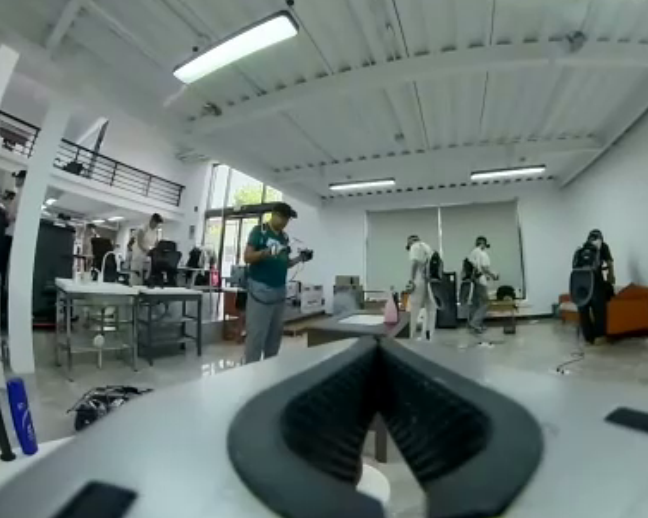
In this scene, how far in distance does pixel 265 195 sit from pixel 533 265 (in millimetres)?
6283

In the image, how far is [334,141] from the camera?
355.9cm

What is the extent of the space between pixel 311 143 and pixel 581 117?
12.717 feet

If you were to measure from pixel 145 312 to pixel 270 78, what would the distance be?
9.456 ft

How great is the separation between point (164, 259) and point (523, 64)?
547.8cm

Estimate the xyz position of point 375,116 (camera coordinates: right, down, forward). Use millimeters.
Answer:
(588, -1726, 2789)

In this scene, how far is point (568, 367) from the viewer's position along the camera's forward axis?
191.1 cm

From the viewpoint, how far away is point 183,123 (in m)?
3.02

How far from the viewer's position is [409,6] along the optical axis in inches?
49.04

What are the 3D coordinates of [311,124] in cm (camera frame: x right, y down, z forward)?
(-20.4, -173.6, 312.5)

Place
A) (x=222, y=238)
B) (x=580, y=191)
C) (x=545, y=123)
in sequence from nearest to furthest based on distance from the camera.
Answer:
1. (x=545, y=123)
2. (x=580, y=191)
3. (x=222, y=238)

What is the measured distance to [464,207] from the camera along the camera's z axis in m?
4.99

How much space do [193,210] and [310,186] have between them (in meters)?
3.46

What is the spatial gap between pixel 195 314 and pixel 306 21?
366.8 centimetres

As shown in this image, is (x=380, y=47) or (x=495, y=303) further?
(x=495, y=303)

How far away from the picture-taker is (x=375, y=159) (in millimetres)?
3959

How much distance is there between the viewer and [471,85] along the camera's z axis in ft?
6.46

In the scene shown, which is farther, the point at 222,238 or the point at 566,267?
the point at 222,238

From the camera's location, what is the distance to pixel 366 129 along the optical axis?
314.9 cm

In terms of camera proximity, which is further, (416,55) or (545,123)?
(545,123)

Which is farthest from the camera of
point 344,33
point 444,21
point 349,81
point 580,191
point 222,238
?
point 222,238

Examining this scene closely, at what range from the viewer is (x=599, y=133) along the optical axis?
2.19 m

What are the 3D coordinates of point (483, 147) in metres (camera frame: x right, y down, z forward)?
(2.376, -1.633, 3.163)
